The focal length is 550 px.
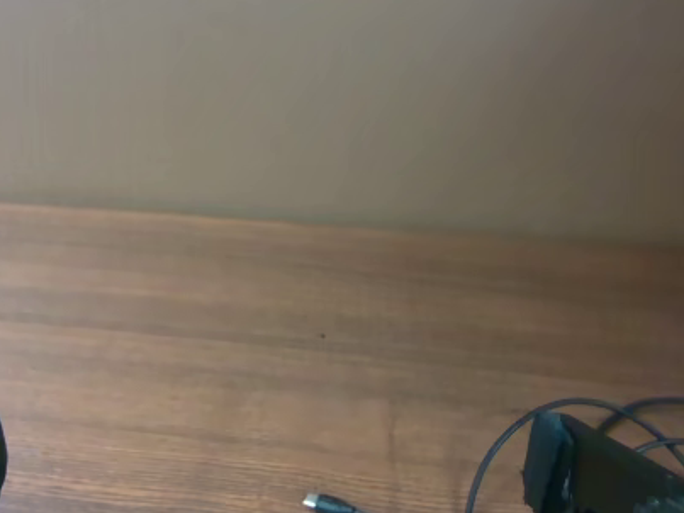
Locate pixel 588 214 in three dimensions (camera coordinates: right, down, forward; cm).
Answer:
(27.6, -4.8, 66.0)

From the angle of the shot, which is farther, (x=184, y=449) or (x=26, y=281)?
(x=26, y=281)

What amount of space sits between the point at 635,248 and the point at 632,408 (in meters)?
0.301

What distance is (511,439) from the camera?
14.48 inches

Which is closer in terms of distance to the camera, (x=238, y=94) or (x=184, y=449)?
(x=184, y=449)

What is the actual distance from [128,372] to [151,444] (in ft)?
0.228

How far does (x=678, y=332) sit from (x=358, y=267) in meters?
0.277

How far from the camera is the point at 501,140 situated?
613 mm

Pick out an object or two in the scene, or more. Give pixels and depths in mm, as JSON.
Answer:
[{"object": "plain beige wall", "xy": [280, 51], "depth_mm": 554}]

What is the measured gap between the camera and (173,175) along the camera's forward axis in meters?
0.612

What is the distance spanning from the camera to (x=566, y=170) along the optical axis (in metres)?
0.633

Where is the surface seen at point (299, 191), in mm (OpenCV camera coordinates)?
(-50, -75, 629)

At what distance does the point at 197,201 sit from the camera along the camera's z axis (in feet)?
2.062

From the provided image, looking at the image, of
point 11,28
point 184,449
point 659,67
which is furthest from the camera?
point 659,67

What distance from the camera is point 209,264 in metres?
0.522

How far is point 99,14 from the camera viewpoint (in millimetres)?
523

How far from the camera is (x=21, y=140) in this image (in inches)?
22.85

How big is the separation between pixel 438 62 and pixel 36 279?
444 mm
